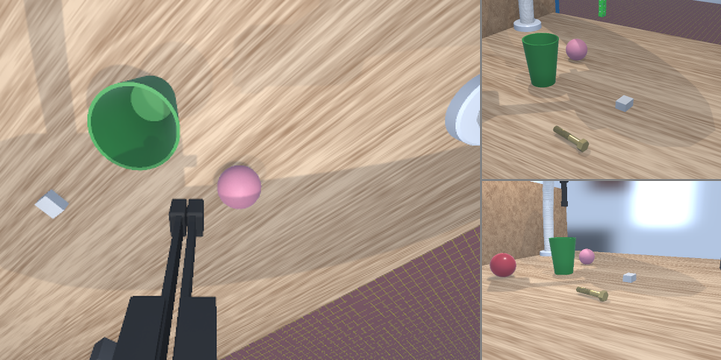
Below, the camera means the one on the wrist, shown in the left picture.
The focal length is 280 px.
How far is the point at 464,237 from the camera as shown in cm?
168.7

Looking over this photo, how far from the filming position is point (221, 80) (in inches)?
12.62

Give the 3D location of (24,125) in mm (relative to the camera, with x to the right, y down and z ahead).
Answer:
(-264, -67, 313)

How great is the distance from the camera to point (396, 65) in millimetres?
341

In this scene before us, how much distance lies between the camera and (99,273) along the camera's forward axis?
445 mm

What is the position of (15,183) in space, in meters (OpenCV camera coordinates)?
(-0.307, 0.005, 0.347)

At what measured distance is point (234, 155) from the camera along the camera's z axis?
0.370 metres

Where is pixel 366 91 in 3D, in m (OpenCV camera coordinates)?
(0.146, -0.105, 0.351)

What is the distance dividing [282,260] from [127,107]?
0.340 metres

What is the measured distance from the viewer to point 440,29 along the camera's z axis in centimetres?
32.9

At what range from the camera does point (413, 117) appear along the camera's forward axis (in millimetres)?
377

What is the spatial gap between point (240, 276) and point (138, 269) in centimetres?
17.6

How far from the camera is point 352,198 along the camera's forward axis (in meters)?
0.429

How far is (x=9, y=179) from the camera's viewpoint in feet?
1.124
